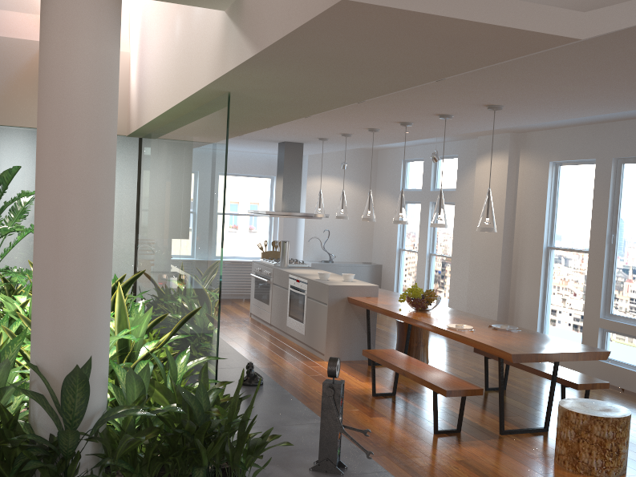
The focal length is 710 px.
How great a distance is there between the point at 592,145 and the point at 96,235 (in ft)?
20.4

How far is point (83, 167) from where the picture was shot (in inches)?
115

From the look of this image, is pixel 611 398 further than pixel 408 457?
Yes

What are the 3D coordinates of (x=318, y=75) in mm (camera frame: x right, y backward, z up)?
(4, -3311, 754)

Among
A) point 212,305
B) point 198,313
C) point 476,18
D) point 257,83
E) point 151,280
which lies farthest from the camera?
point 151,280

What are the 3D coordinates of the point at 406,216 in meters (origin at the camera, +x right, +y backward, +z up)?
(0.86, -6.97, 0.21)

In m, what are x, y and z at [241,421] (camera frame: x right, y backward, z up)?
(-0.35, -3.22, -0.83)

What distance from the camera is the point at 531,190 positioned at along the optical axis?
28.3 ft

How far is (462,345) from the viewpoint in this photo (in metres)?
9.09

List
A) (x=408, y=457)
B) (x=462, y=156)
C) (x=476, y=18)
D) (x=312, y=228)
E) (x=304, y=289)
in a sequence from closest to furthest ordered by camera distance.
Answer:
(x=476, y=18) → (x=408, y=457) → (x=304, y=289) → (x=462, y=156) → (x=312, y=228)

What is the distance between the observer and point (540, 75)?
435 cm

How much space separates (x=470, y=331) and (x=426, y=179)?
538 cm

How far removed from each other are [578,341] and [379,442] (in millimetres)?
3748

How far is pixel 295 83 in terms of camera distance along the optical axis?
11.7 ft

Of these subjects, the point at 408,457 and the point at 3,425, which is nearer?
the point at 3,425

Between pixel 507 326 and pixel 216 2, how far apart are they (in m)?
3.94

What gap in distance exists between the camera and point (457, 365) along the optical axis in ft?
25.8

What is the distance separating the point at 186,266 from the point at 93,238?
189cm

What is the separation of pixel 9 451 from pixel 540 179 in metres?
7.02

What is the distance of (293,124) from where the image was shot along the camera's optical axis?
7629 millimetres

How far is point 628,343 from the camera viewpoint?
725cm

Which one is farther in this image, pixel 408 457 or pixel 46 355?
pixel 408 457

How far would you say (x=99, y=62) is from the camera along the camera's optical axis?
2941 millimetres
